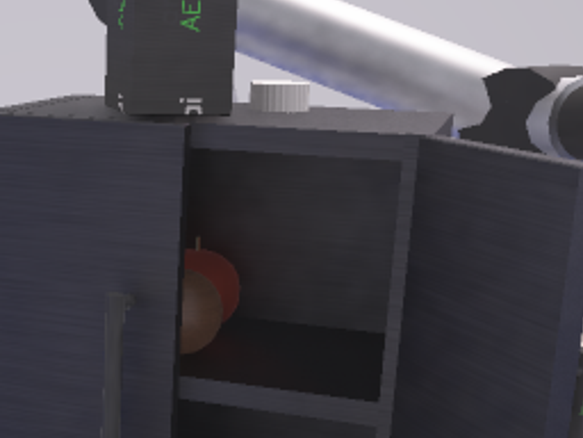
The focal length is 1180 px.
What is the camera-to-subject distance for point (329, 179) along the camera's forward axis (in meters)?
0.858

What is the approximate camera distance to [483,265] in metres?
0.632

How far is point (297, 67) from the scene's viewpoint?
1097 millimetres

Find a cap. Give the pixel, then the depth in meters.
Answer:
(278,96), 0.795 meters

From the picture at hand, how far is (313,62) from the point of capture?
1088mm

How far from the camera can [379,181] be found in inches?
33.54

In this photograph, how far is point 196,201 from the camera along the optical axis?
87.9 cm

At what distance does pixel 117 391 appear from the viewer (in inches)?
27.14
